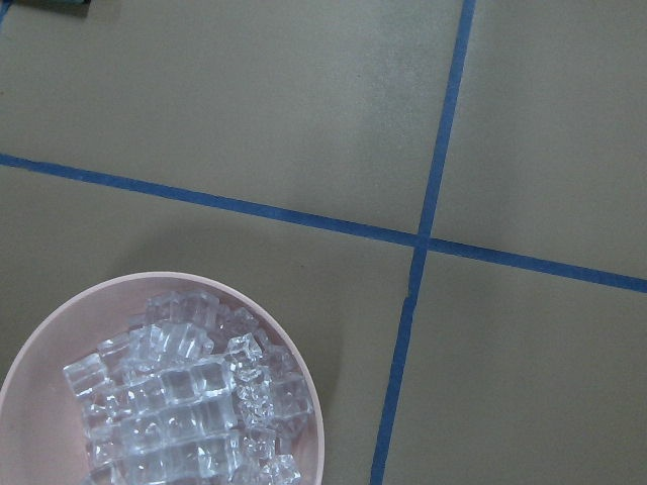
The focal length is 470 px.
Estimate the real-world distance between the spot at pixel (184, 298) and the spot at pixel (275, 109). About 175 millimeters, straight-line.
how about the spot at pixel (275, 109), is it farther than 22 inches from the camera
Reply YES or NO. NO
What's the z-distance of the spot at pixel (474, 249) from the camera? Approximately 368 millimeters.
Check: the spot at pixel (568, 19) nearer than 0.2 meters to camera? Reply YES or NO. NO
